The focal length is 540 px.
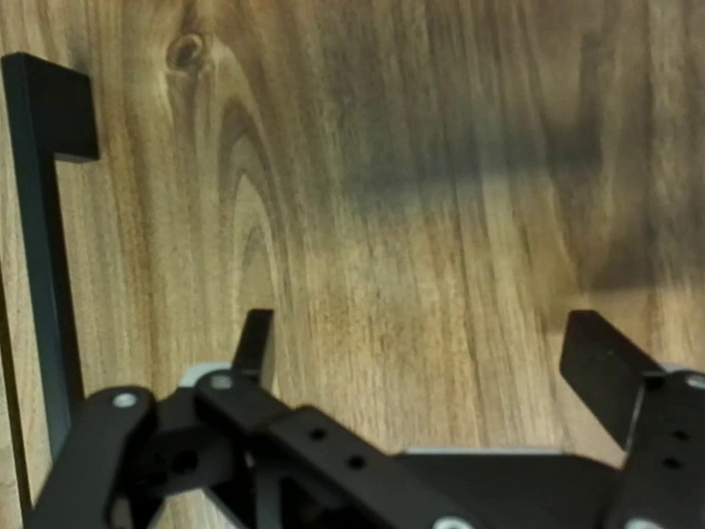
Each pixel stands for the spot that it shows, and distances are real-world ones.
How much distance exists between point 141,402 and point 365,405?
98 mm

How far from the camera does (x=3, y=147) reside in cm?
21.5

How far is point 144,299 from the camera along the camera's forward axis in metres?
0.20

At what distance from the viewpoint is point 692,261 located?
0.17 m

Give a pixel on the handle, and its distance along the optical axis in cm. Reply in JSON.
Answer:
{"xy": [41, 242], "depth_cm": 17.5}

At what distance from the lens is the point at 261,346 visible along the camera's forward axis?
13.2 centimetres

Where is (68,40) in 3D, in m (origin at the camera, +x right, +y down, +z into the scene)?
(-0.113, -0.089, 0.207)

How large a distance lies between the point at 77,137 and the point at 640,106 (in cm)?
19.1

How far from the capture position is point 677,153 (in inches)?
6.59

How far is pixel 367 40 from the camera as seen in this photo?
18.4 centimetres

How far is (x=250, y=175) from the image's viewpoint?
19.4 cm

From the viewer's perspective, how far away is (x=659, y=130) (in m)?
0.17

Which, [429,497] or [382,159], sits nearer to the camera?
[429,497]

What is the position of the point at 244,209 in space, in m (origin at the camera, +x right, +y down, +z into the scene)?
(-0.040, -0.020, 0.194)

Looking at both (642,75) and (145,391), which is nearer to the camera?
(145,391)

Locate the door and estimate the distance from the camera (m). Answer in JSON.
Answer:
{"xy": [371, 242], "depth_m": 0.186}

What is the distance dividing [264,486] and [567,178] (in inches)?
5.19

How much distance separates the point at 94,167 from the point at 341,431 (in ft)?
0.55

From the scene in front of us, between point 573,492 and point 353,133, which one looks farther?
point 353,133
